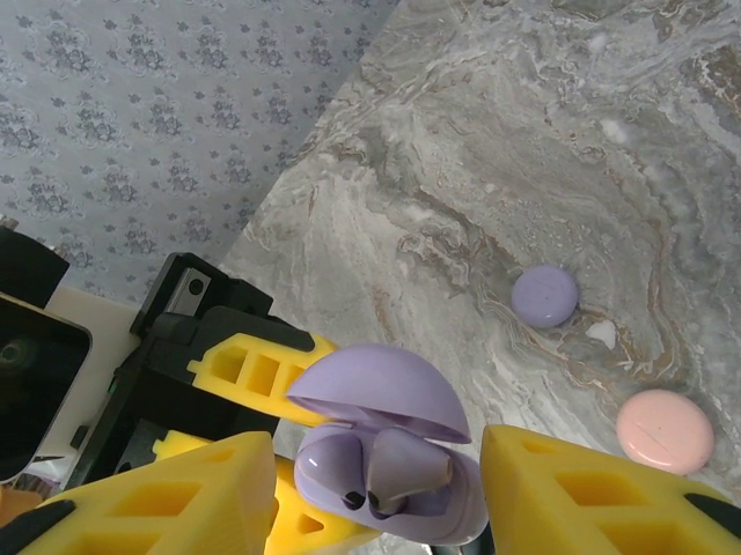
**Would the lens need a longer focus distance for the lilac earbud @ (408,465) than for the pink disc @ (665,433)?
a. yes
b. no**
b. no

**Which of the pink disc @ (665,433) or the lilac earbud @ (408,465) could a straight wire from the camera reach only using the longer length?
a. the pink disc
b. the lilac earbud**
a. the pink disc

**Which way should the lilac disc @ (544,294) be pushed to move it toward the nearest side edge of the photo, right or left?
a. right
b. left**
a. right

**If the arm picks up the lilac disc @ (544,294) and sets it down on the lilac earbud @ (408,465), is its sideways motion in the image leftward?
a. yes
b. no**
a. yes

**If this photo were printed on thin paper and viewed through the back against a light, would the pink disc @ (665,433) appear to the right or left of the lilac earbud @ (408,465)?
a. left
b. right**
a. left

